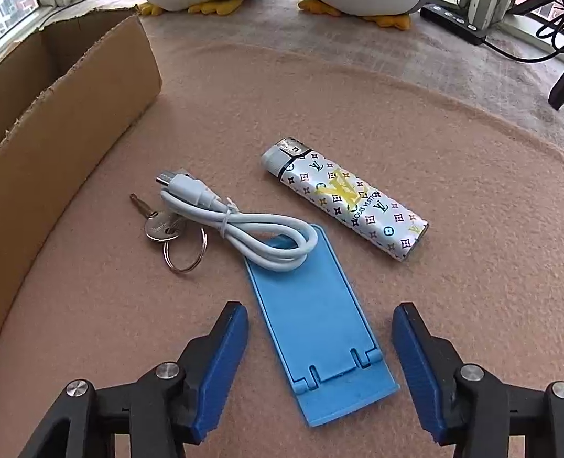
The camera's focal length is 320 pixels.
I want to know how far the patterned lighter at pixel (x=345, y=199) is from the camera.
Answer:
From where the picture was taken, the patterned lighter at pixel (x=345, y=199) is about 14 cm away.
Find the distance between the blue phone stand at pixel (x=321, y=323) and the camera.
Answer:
The blue phone stand at pixel (x=321, y=323) appears at a camera distance of 12 cm.
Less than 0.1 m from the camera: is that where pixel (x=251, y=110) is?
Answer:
Nope
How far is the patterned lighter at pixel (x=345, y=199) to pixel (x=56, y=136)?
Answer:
The estimated distance from pixel (x=56, y=136) to the patterned lighter at pixel (x=345, y=199) is 15 cm.
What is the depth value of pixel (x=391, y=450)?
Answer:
Pixel (x=391, y=450) lies at roughly 9 cm from the camera.
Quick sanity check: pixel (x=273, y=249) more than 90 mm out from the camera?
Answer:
Yep
